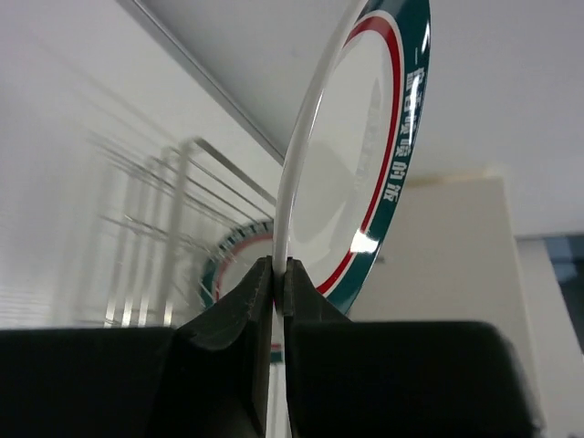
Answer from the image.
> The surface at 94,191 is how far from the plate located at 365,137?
0.30 meters
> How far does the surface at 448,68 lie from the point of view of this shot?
0.65 meters
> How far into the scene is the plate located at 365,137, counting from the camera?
0.22 meters
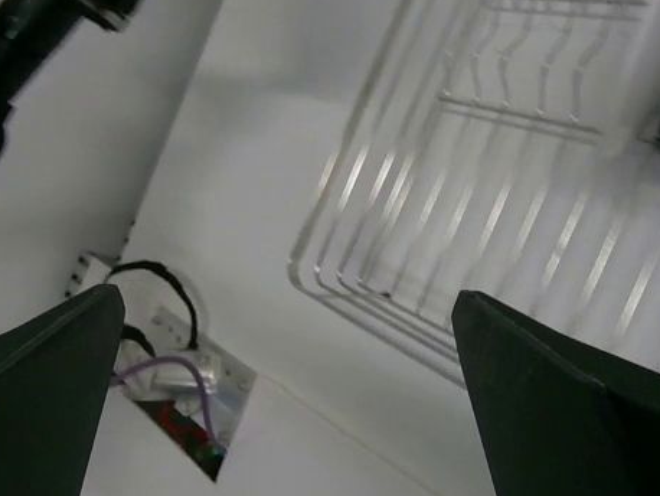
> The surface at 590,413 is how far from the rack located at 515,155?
0.45 meters
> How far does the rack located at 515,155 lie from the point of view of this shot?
0.50 meters
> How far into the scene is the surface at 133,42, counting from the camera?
0.87 meters
